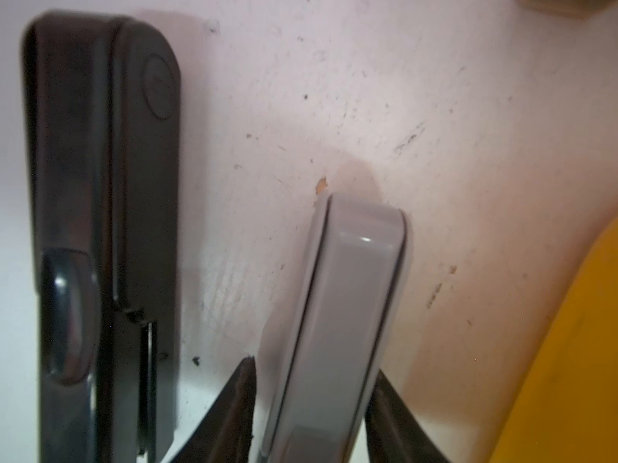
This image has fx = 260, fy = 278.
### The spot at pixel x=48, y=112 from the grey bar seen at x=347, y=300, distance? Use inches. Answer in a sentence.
The spot at pixel x=48, y=112 and the grey bar seen at x=347, y=300 sit about 3.4 in from each other.

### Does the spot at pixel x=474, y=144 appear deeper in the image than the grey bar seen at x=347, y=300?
yes

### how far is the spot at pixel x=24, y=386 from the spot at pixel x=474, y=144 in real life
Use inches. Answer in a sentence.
The real-world distance between the spot at pixel x=474, y=144 and the spot at pixel x=24, y=386 is approximately 8.0 in.

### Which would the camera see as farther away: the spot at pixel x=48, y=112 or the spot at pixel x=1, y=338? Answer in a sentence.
Of the spot at pixel x=48, y=112 and the spot at pixel x=1, y=338, the more distant from the viewpoint is the spot at pixel x=1, y=338.

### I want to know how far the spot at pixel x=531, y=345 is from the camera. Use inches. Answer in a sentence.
The spot at pixel x=531, y=345 lies at roughly 3.9 in from the camera.

